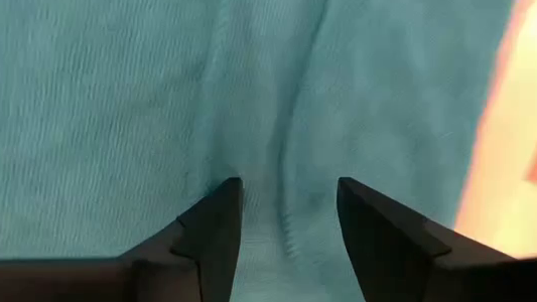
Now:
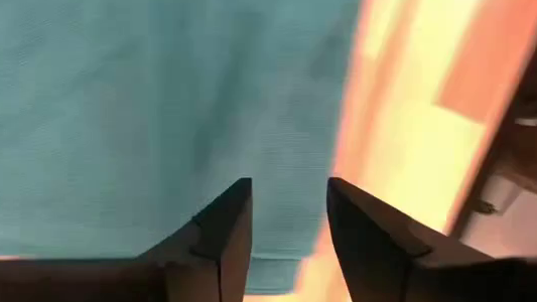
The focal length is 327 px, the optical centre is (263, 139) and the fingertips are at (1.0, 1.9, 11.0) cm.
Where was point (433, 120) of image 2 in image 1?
[525, 192]
